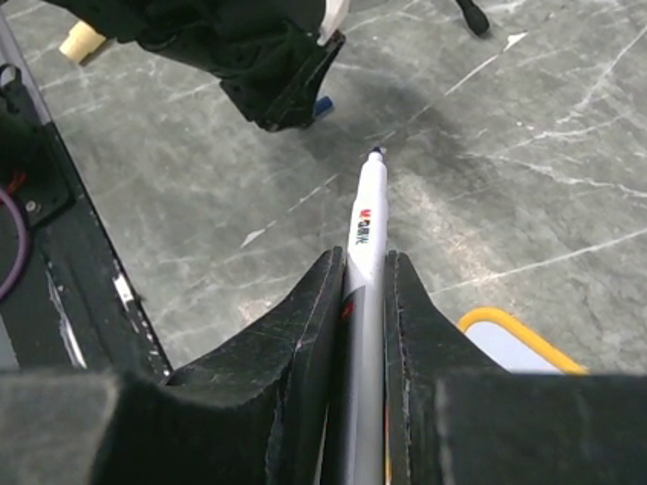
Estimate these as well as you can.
Depth of the white marker from the viewer?

Close to 0.117 metres.

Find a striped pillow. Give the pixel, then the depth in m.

This image doesn't seem to have a striped pillow in it.

